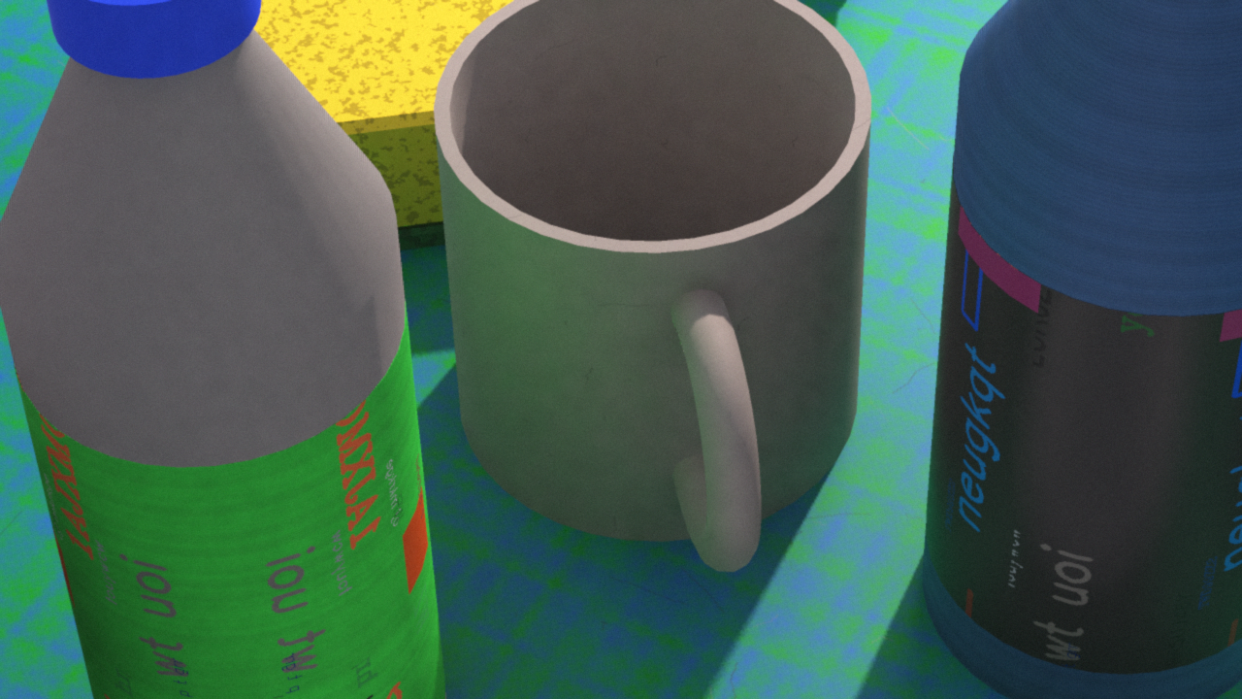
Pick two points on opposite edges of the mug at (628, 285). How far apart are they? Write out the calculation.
Actual span ~ 7.9 cm
Opposite edges: (449, 285), (862, 285)
Span in pixels = 862 - 449 = 413 px
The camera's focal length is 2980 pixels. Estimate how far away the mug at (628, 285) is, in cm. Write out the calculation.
Depth = focal length * actual span / span in pixels = 2980 * 7.9 / 413 = 57.0 cm
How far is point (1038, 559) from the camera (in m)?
0.527
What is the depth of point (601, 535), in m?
0.588
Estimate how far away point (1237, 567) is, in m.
0.528
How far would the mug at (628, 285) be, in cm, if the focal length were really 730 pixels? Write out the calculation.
Depth = focal length * actual span / span in pixels = 730 * 7.9 / 413 = 14.0 cm
